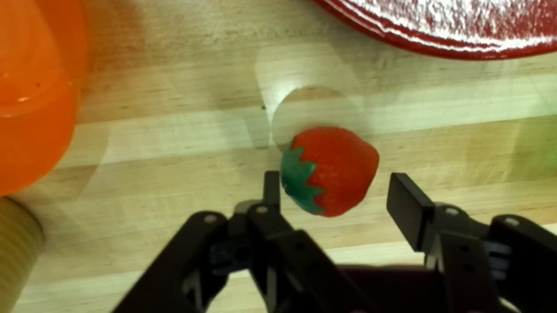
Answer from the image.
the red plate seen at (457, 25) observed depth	120 mm
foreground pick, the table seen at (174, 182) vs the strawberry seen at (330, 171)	the strawberry
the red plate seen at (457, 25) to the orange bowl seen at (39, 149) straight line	171 mm
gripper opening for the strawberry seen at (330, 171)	44 mm
